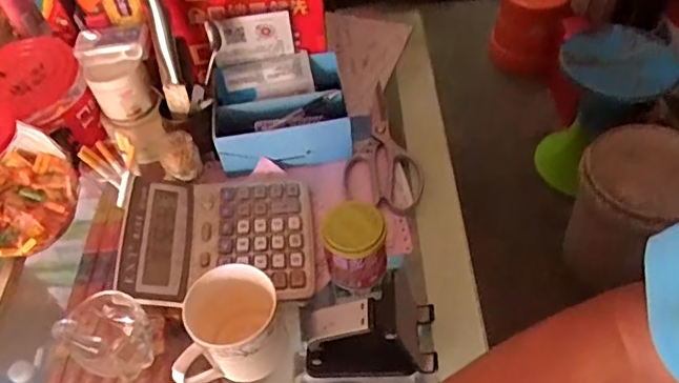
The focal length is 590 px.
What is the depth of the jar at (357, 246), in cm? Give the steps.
Edges: (354, 200), (354, 292)
Actual size ≈ 9.1 cm
Size in the image = 292 − 200 = 92 px
Distance from the camera = focal length × actual size ÷ size in the image = 590 × 9.1 ÷ 92 = 58.4 cm
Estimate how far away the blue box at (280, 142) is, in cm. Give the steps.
Edges: (212, 127), (345, 107)
Actual size ≈ 16.3 cm
Size in the image = √((345 − 212)² + (127 − 107)²) = 134 px
Distance from the camera = focal length × actual size ÷ size in the image = 590 × 16.3 ÷ 134 = 71.8 cm
